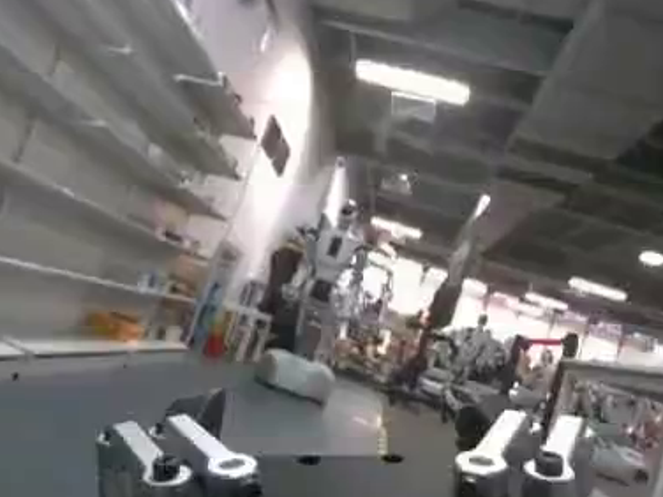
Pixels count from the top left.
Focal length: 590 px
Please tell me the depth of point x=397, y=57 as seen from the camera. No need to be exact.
659 centimetres
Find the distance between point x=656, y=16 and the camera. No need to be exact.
373 centimetres
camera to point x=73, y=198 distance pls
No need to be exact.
251 centimetres
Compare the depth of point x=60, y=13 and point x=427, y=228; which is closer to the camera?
point x=60, y=13
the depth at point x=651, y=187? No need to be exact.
677 centimetres
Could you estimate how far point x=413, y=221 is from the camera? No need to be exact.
865 centimetres
